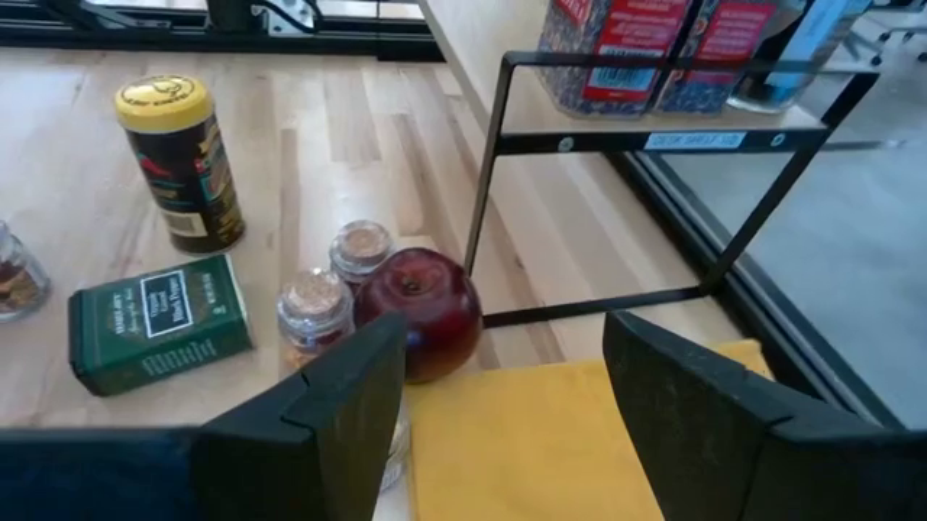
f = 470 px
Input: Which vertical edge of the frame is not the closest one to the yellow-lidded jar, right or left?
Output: right
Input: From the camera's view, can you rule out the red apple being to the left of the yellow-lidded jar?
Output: yes
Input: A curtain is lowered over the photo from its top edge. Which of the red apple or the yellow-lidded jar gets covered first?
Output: the yellow-lidded jar
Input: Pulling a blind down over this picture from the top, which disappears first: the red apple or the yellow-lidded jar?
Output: the yellow-lidded jar
